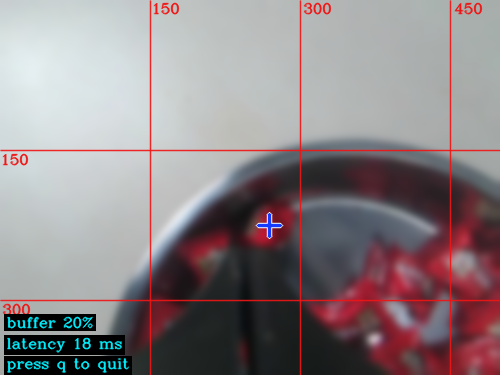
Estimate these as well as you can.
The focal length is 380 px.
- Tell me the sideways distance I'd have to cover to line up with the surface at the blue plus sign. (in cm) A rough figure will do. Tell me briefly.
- Around 1 centimetre right.
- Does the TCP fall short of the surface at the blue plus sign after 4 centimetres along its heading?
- yes
